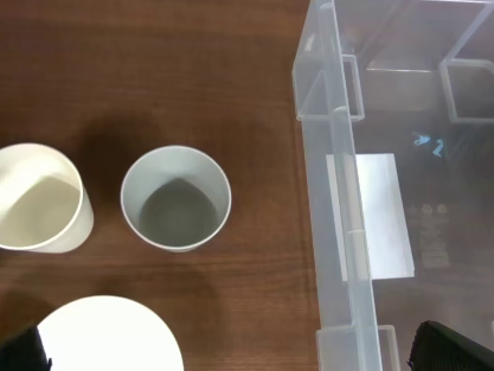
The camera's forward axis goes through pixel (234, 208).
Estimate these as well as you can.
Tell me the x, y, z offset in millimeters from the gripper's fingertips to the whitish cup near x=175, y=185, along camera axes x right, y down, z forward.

[-50, -54, 249]

